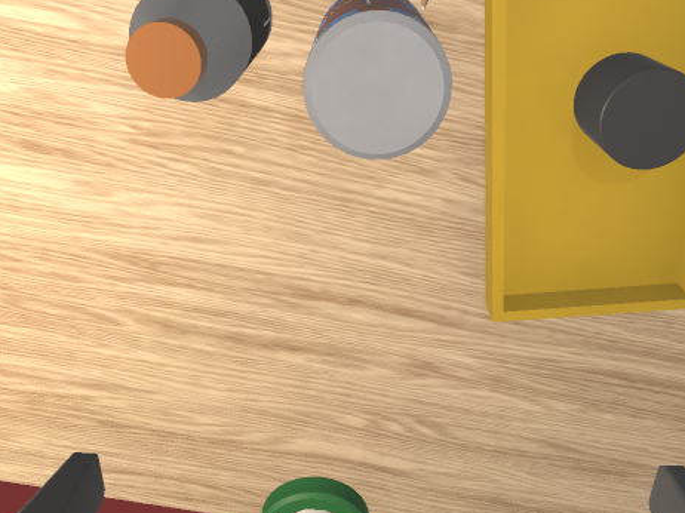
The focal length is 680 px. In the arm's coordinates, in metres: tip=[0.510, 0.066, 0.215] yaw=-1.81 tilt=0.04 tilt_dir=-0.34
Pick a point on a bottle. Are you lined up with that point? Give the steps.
Bottle: pixel (197, 34)
Where the gripper would land: (364, 114)
Error right in the image: about -0.069 m
Error up in the image: about 0.035 m
Image right, in the arm's axes = (cos(yaw), sin(yaw)) = (cos(-1.81), sin(-1.81)) = (-0.237, -0.972)
Image up, in the arm's axes = (-sin(yaw), cos(yaw)) = (0.972, -0.237)
Move = error right * image right + error up * image up = -0.069 * (-0.237, -0.972) + 0.035 * (0.972, -0.237) = (0.050, 0.059) m
Goal = tip + move = (0.510, 0.066) + (0.050, 0.059) = (0.560, 0.125) m
Length of the move = sqrt(0.050^2 + 0.059^2) = 0.077 m
Lined up (within 0.02 m)? 0.077 >= 0.02, so no
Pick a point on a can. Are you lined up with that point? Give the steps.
Can: pixel (375, 76)
Where the gripper would land: (364, 114)
Error right in the image: about 0.004 m
Error up in the image: about 0.017 m
Image right, in the arm's axes = (cos(yaw), sin(yaw)) = (cos(-1.81), sin(-1.81)) = (-0.237, -0.972)
Image up, in the arm's axes = (-sin(yaw), cos(yaw)) = (0.972, -0.237)
Move = error right * image right + error up * image up = 0.004 * (-0.237, -0.972) + 0.017 * (0.972, -0.237) = (0.016, -0.008) m
Goal = tip + move = (0.510, 0.066) + (0.016, -0.008) = (0.526, 0.058) m
Length of the move = sqrt(0.016^2 + (-0.008)^2) = 0.018 m
Lined up (within 0.02 m)? 0.018 < 0.02, so yes
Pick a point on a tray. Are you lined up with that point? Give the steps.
Tray: pixel (555, 174)
Where the gripper would land: (364, 114)
Error right in the image: about 0.125 m
Error up in the image: about -0.066 m
Image right, in the arm's axes = (cos(yaw), sin(yaw)) = (cos(-1.81), sin(-1.81)) = (-0.237, -0.972)
Image up, in the arm's axes = (-sin(yaw), cos(yaw)) = (0.972, -0.237)
Move = error right * image right + error up * image up = 0.125 * (-0.237, -0.972) + (-0.066) * (0.972, -0.237) = (-0.094, -0.106) m
Goal = tip + move = (0.510, 0.066) + (-0.094, -0.106) = (0.416, -0.040) m
Length of the move = sqrt((-0.094)^2 + (-0.106)^2) = 0.142 m
Lined up (within 0.02 m)? 0.142 >= 0.02, so no
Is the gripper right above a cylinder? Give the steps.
Cylinder: pixel (639, 110)
Where the gripper would land: (364, 114)
Error right in the image: about 0.150 m
Error up in the image: about -0.012 m
Image right, in the arm's axes = (cos(yaw), sin(yaw)) = (cos(-1.81), sin(-1.81)) = (-0.237, -0.972)
Image up, in the arm's axes = (-sin(yaw), cos(yaw)) = (0.972, -0.237)
Move = error right * image right + error up * image up = 0.150 * (-0.237, -0.972) + (-0.012) * (0.972, -0.237) = (-0.047, -0.143) m
Goal = tip + move = (0.510, 0.066) + (-0.047, -0.143) = (0.463, -0.077) m
Length of the move = sqrt((-0.047)^2 + (-0.143)^2) = 0.151 m
Lined up (within 0.02 m)? 0.151 >= 0.02, so no
